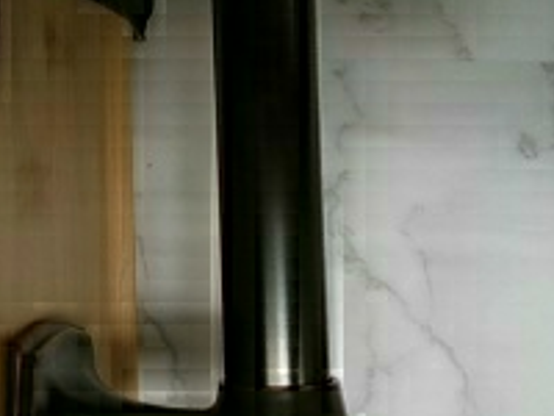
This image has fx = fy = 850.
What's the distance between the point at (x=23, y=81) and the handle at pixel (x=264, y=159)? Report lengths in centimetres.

~5.1cm

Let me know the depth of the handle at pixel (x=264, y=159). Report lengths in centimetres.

~16.9cm

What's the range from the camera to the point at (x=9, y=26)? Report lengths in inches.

~6.2in

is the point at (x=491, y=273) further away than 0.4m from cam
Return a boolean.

false

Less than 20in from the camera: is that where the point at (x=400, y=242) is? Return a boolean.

true

